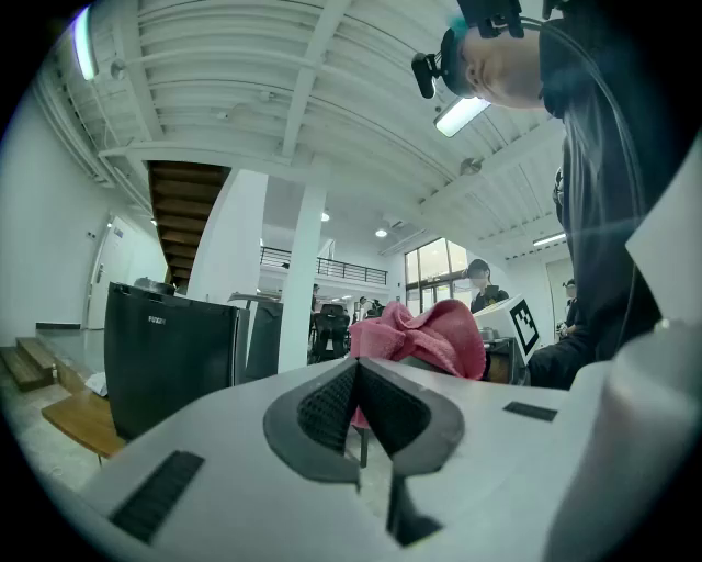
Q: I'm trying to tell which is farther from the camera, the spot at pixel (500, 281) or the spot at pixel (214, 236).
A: I think the spot at pixel (500, 281).
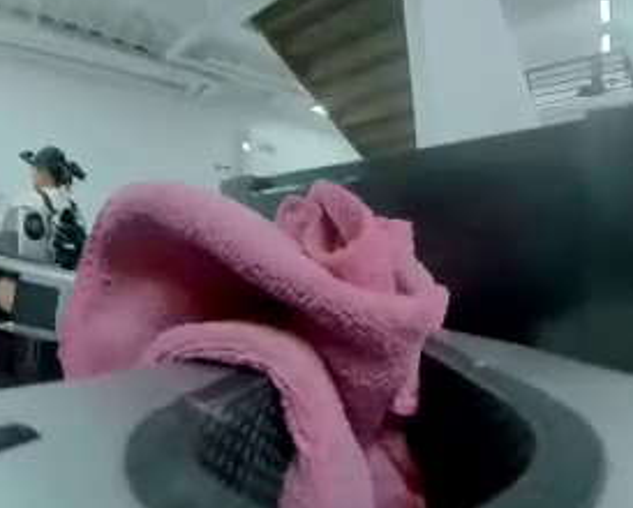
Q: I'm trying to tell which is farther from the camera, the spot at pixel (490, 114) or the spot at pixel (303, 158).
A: I think the spot at pixel (303, 158).
